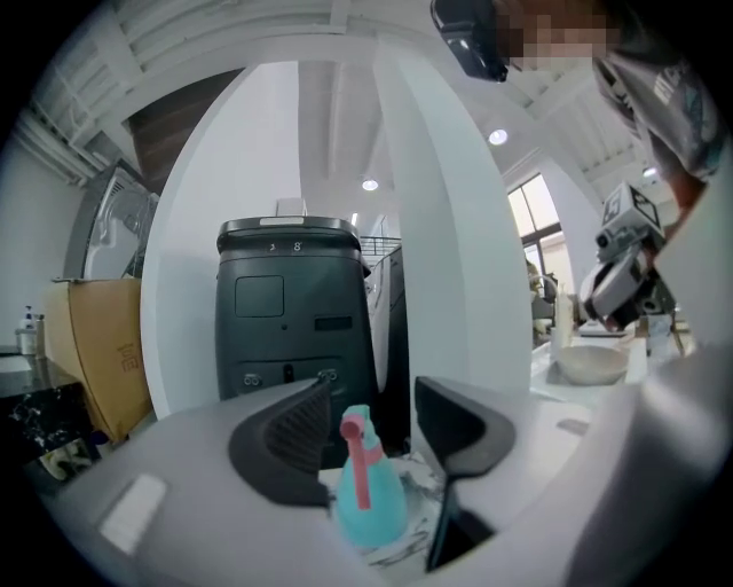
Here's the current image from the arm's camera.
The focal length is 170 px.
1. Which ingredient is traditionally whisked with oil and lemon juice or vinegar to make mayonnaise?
Egg yolk
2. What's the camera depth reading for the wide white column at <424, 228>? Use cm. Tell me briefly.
Looks like 37 centimeters.
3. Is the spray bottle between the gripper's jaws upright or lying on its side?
Upright
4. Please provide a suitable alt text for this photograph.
A robotic gripper's dark jaws are positioned on either side of a small teal and pink spray bottle in a bright white interior.
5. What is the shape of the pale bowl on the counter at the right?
The bowl is round with a wide, open top.
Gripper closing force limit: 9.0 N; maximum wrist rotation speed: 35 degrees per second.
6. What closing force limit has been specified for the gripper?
9.0 N
